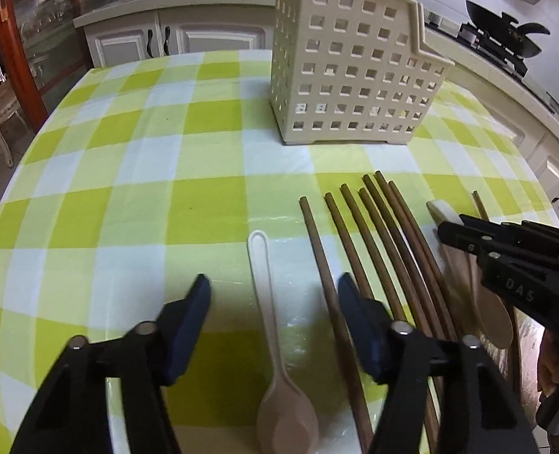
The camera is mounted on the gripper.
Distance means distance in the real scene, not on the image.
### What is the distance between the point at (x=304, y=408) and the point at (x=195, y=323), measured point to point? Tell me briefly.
I get 6.9 cm.

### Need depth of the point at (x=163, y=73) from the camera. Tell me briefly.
The depth is 28.1 cm.

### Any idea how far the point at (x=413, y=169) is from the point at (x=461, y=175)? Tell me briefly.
About 7.4 cm.

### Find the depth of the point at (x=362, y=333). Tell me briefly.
That's 8.5 cm.

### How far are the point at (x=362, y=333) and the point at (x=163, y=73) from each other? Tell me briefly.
About 37.5 cm.

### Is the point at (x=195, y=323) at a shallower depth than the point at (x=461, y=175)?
yep

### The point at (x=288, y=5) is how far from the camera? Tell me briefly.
Around 12.6 cm.

